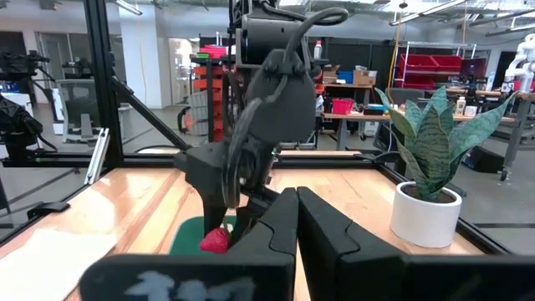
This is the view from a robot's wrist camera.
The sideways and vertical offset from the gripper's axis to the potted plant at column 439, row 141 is 0.220 meters right and 0.060 meters down.
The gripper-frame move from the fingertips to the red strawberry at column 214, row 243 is 0.074 meters left, 0.155 meters down and 0.160 meters forward.
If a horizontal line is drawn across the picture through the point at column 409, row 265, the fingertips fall above it.
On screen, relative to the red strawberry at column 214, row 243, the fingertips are higher.
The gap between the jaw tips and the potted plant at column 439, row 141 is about 0.340 meters.
